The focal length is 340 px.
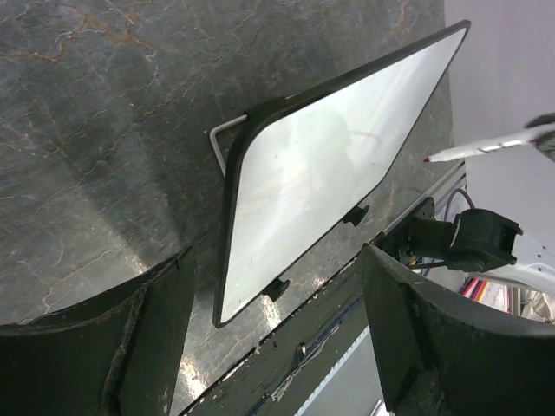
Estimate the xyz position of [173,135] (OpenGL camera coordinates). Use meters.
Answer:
(-0.086, 0.058, -0.267)

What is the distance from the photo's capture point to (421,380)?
0.09 meters

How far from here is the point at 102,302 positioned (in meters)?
0.09

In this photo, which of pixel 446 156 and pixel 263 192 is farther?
pixel 446 156

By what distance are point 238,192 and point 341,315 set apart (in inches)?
13.52

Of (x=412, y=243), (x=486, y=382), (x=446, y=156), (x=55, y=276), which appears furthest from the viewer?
(x=412, y=243)

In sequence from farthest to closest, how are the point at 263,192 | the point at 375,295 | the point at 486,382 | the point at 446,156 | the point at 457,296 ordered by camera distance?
1. the point at 446,156
2. the point at 263,192
3. the point at 375,295
4. the point at 457,296
5. the point at 486,382

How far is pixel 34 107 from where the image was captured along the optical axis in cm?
20.3

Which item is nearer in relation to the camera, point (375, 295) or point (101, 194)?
point (375, 295)

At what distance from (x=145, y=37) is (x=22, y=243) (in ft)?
0.53

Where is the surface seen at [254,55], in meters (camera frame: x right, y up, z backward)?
(-0.027, 0.145, -0.319)

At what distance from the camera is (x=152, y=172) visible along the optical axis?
0.26m

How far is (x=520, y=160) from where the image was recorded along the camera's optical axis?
701 mm

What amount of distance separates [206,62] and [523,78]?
62.2 cm

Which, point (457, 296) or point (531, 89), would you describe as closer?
point (457, 296)

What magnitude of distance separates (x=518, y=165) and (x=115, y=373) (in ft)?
2.74

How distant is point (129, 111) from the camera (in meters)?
0.24

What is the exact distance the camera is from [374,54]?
46.7cm

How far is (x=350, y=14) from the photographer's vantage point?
16.58 inches

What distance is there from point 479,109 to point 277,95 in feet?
1.77

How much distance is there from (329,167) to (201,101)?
0.12 m

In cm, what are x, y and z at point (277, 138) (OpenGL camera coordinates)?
(-0.3, 3.3, -15.7)

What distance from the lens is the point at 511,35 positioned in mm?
605
